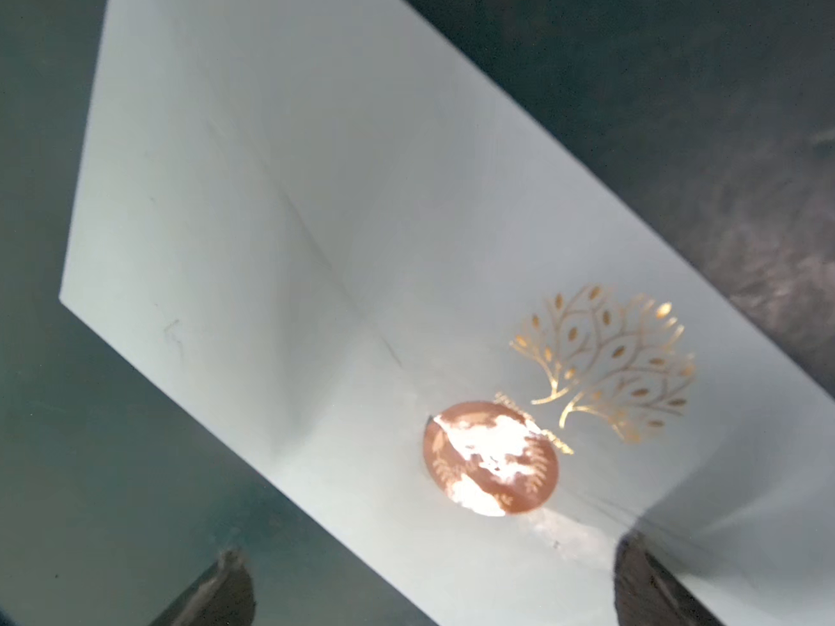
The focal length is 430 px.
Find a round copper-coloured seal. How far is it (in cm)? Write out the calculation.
Pixel: (492, 459)
Endpoints: (424, 458), (557, 458)
Size in pixels = 557 - 424 = 133 px
Real size ≈ 3.0 cm
Depth = focal length * real size / size in pixels = 430 * 3.0 / 133 = 9.7 cm
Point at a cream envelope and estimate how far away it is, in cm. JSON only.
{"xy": [334, 219], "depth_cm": 8.5}
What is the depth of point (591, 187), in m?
0.07
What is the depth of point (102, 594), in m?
0.20
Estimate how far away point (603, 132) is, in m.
0.07
